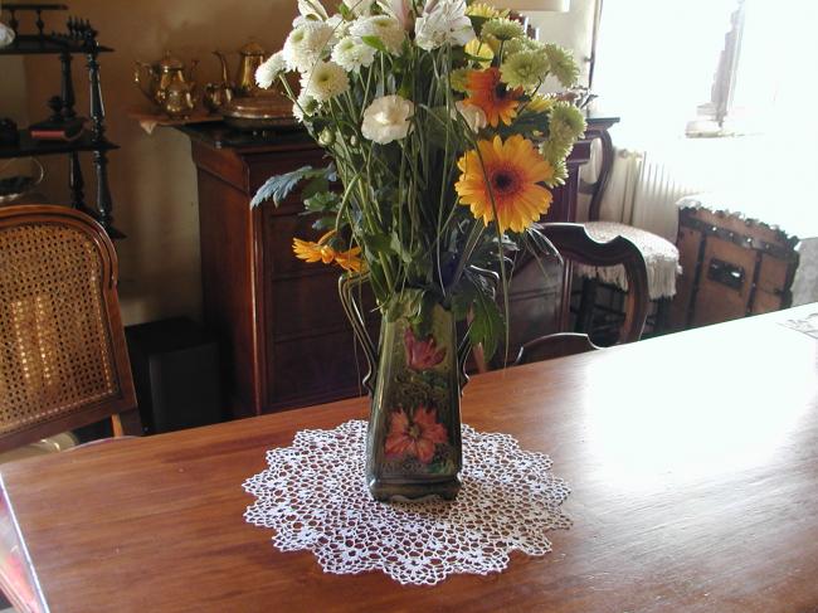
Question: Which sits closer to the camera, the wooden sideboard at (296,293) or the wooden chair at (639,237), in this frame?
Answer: the wooden sideboard

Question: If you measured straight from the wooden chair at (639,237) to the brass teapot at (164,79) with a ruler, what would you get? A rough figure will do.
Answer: 5 ft

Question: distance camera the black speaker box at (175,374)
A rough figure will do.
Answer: 13 ft

